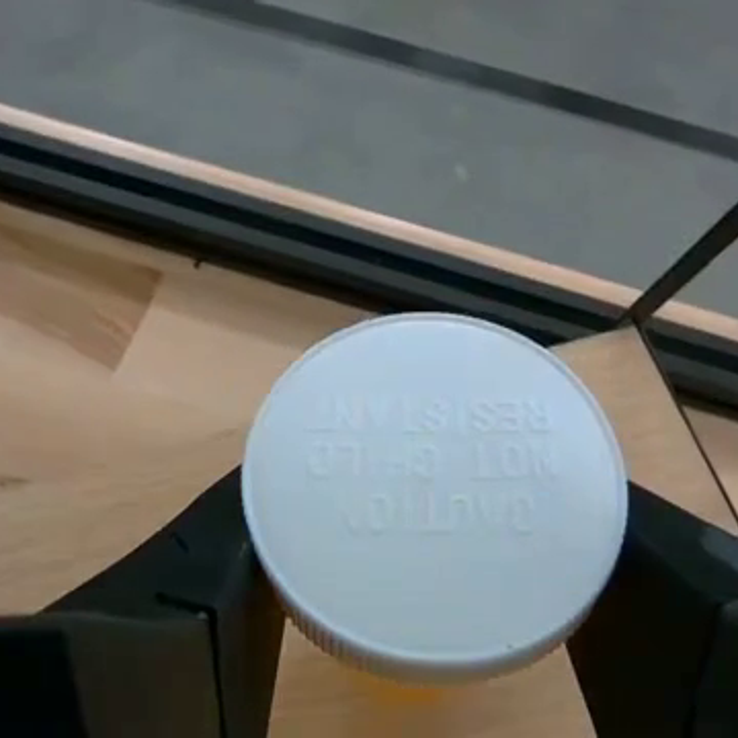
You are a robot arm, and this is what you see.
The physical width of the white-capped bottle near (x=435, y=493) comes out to 4.1 cm.
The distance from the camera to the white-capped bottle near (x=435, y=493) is 7.2 cm.
